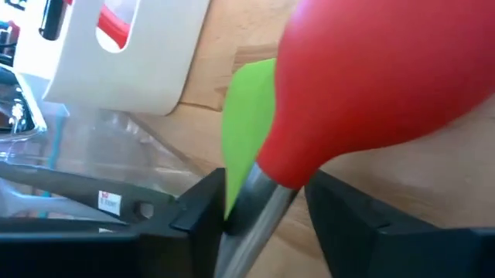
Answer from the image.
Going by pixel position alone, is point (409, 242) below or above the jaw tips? below
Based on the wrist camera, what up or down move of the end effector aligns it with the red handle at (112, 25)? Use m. up: 0.069 metres
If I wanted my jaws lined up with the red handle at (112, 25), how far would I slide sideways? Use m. left: 0.124 metres
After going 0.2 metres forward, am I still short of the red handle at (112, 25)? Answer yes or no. no
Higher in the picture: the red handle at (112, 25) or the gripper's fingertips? the red handle at (112, 25)
